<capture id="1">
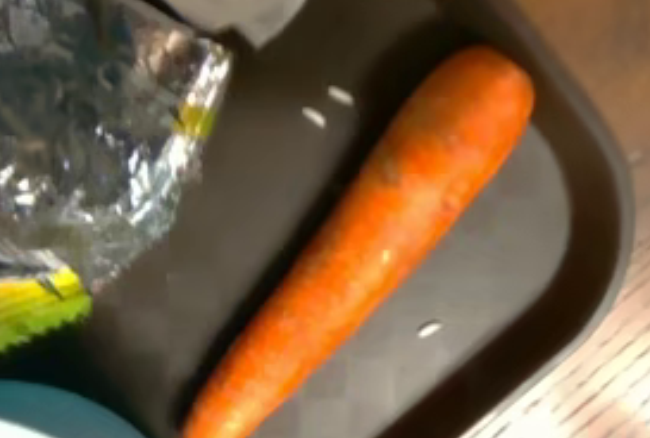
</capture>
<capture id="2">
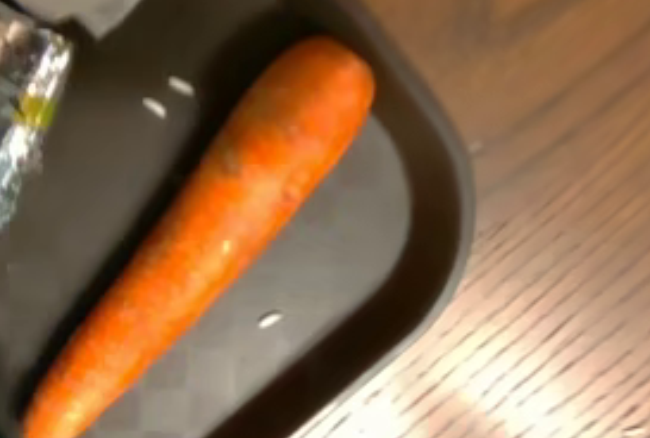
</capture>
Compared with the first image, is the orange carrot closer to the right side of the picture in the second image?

no

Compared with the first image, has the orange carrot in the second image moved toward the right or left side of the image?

left

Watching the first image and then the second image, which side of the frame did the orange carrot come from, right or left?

right

